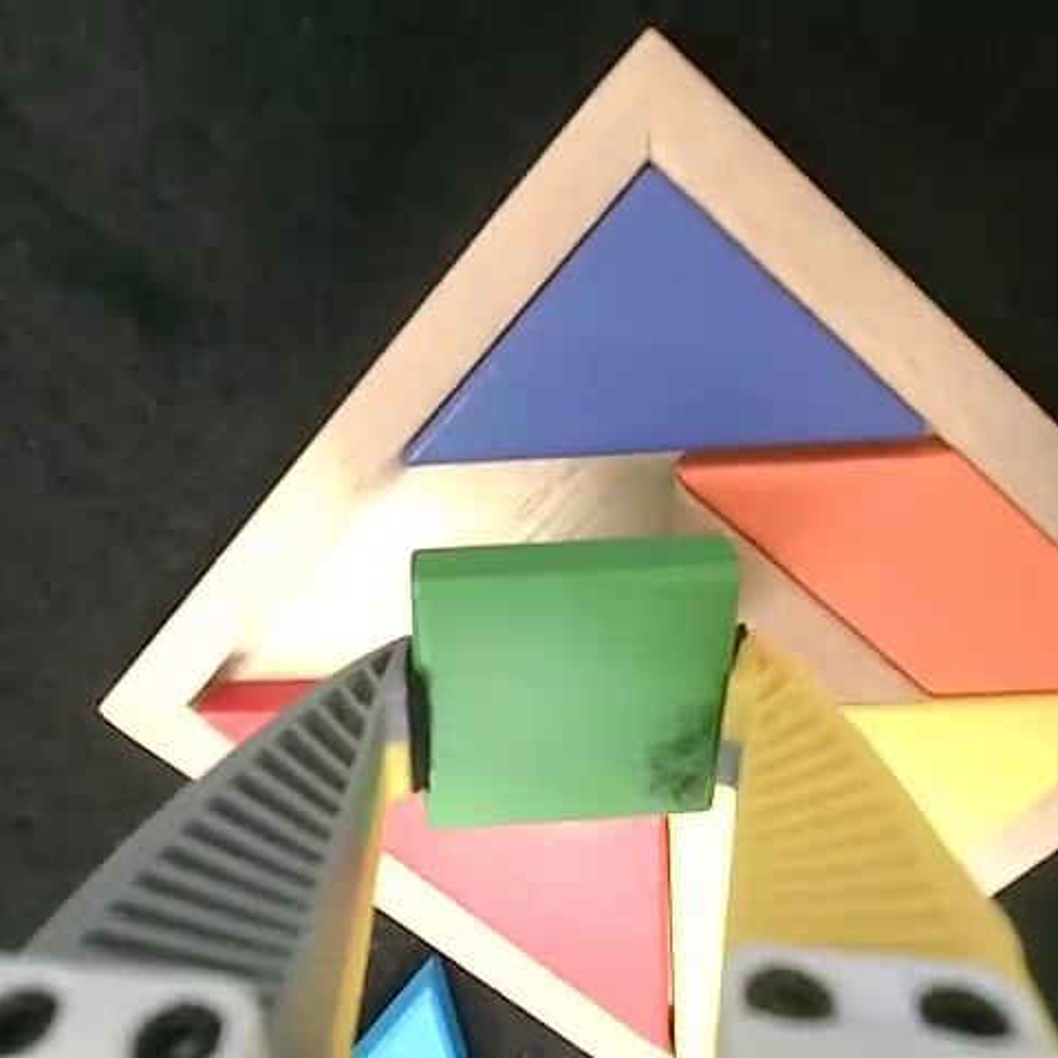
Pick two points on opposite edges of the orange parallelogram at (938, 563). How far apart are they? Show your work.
Physical size ≈ 2.6 cm
Edges: (870, 644), (1000, 491)
Apparent size = sqrt((1000 - 870)^2 + (644 - 491)^2) = 201 px
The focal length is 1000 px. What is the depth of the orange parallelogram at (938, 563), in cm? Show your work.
Depth = focal length * physical size / apparent size = 1000 * 2.6 / 201 = 12.9 cm
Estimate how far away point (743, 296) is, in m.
0.120
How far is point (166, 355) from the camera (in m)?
0.132
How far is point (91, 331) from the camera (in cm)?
13.2
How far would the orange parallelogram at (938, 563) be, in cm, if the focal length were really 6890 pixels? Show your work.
Depth = focal length * physical size / apparent size = 6890 * 2.6 / 201 = 89.1 cm
